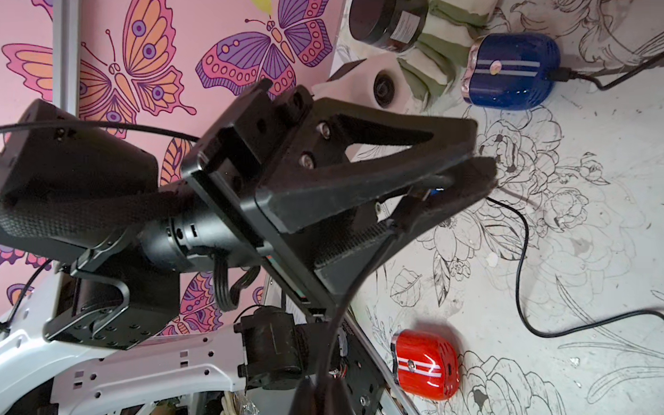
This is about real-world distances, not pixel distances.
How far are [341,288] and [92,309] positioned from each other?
161mm

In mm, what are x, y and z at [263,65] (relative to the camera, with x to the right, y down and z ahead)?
(-127, -241, 640)

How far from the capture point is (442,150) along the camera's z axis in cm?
12.7

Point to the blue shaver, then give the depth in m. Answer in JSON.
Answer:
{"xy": [511, 70], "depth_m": 0.278}

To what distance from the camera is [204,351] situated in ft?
1.39

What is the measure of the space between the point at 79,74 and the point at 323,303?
578mm

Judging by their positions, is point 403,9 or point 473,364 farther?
point 403,9

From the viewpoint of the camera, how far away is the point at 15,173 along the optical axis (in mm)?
145

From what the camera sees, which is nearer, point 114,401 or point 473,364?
point 473,364

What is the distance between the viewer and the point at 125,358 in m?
0.40

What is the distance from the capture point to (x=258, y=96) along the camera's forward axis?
0.16 metres

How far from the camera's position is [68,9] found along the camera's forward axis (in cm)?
47.8

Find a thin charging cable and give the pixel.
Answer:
(420, 195)

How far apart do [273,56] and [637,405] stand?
62.6cm

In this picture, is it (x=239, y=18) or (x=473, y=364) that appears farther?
(x=239, y=18)

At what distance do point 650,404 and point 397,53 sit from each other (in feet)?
1.21

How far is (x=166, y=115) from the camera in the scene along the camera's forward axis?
23.85 inches

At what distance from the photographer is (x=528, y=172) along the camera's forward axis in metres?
0.30

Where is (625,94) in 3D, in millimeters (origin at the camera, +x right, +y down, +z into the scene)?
(193, -70, 242)
